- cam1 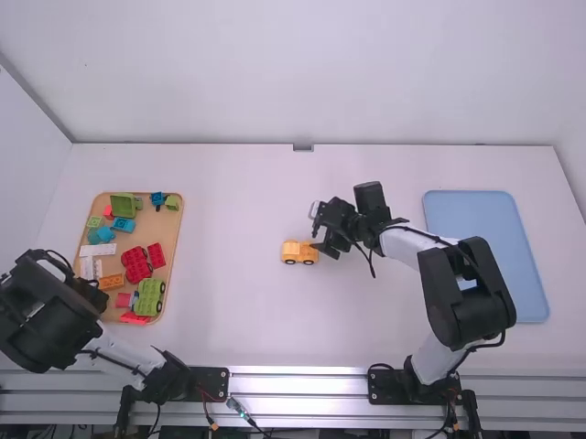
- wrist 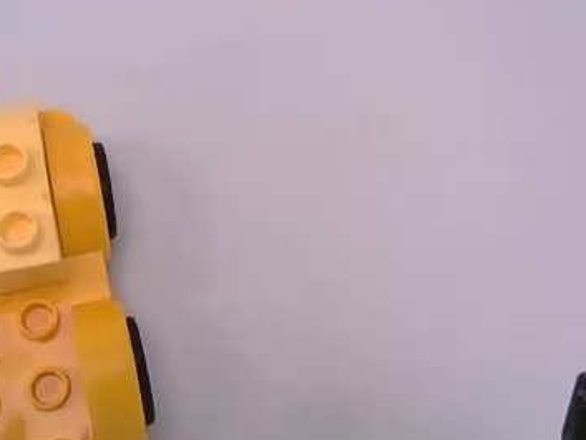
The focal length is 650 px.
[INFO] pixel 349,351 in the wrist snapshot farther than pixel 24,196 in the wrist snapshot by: 5.0 centimetres
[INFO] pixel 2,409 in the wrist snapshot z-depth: 14.0 centimetres
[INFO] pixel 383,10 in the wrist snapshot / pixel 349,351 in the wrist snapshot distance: 12.2 centimetres
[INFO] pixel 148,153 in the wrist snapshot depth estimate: 19.3 centimetres
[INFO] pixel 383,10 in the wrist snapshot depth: 23.2 centimetres
